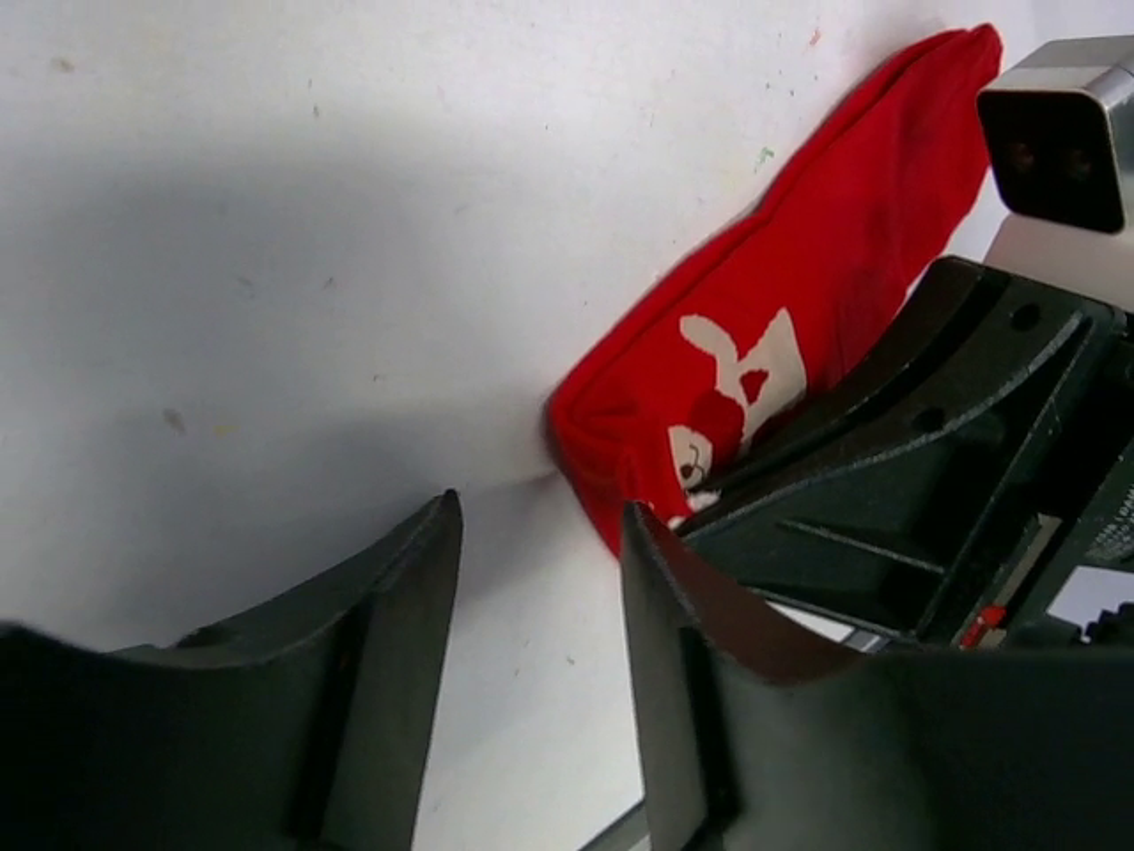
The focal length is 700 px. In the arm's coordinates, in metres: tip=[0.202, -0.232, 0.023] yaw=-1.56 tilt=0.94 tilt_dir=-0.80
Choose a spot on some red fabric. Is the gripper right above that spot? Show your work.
Red fabric: pixel (769, 311)
Spot straight below the gripper: (490, 492)
Gap right in the picture ≈ 0.089 m
Gap up in the picture ≈ 0.035 m
Picture right, in the arm's axes = (cos(yaw), sin(yaw)) = (cos(-1.56), sin(-1.56)) = (0.011, -1.000)
Picture up, in the arm's axes = (-sin(yaw), cos(yaw)) = (1.000, 0.011)
Move = gap right · picture right + gap up · picture up = 0.089 · (0.011, -1.000) + 0.035 · (1.000, 0.011) = (0.036, -0.089) m
New position = tip + move = (0.202, -0.232) + (0.036, -0.089) = (0.238, -0.321) m
Length of the move = √(0.036² + (-0.089)²) = 0.096 m
Lined up (within 0.02 m)? 0.096 ≥ 0.02, so no
